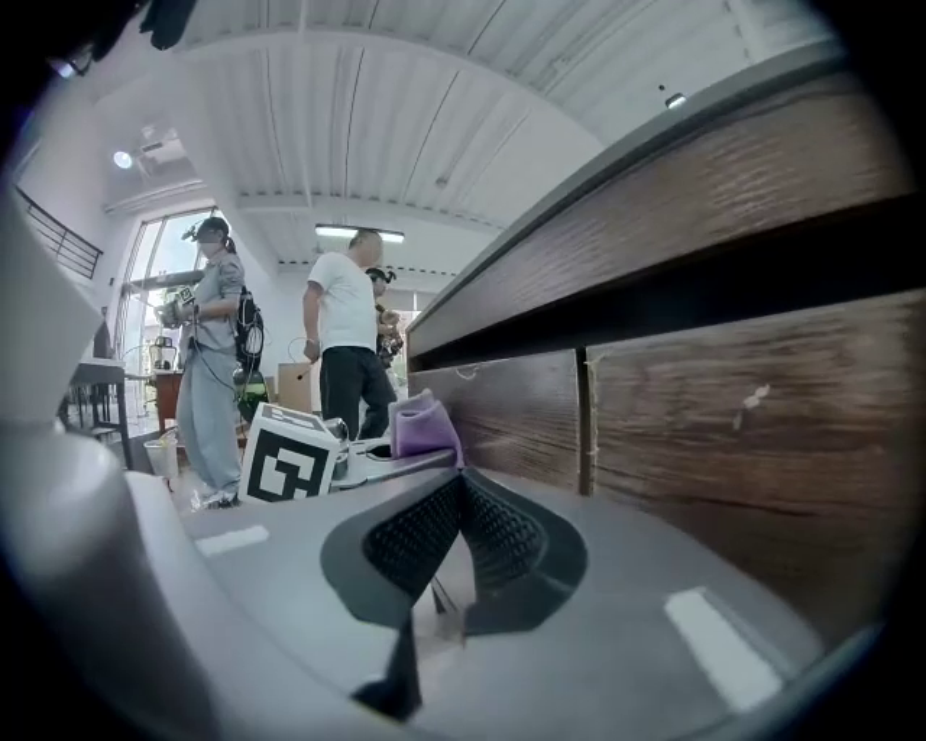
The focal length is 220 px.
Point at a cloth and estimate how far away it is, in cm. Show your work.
Pixel: (424, 427)
Edges: (389, 428), (455, 428)
Size in pixels = 455 - 389 = 66 px
Physical size ≈ 6.7 cm
Distance from the camera = focal length * physical size / size in pixels = 220 * 6.7 / 66 = 22.3 cm
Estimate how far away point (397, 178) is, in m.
2.012
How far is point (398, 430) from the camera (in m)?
0.207
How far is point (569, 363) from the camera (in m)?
0.117
